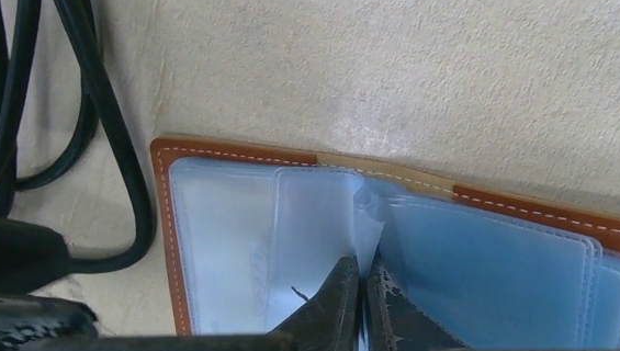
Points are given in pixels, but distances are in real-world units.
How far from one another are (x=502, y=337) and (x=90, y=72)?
145mm

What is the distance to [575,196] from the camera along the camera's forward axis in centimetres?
11.7

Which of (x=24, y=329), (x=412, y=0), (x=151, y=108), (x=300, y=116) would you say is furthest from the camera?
(x=151, y=108)

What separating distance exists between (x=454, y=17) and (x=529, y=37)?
0.74 inches

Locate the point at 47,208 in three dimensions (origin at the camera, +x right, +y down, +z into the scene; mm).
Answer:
(-106, 14, 209)

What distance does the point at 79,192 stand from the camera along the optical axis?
19.7cm

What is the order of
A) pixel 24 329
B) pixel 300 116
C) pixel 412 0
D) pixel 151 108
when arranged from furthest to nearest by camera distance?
pixel 151 108 > pixel 300 116 > pixel 412 0 > pixel 24 329

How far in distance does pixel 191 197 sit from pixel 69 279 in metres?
0.09

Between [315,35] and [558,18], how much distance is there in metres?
0.06

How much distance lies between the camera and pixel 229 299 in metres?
0.18

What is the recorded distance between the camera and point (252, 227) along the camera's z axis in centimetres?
16.1

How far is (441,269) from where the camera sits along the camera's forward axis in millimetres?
135

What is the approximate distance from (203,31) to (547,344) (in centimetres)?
13.6

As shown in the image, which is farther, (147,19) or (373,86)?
(147,19)

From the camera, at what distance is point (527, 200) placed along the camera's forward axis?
0.399 ft

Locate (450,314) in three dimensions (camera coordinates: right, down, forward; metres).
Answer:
(0.042, 0.042, 0.137)

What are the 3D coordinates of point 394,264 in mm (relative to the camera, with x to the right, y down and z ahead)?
(26, 27, 143)

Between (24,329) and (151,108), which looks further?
(151,108)

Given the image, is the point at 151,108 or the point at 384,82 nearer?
the point at 384,82

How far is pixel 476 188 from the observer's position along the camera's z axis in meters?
0.13

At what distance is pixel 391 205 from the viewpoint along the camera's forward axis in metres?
0.14

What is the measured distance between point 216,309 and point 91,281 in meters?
0.07

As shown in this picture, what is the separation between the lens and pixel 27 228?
0.435 feet
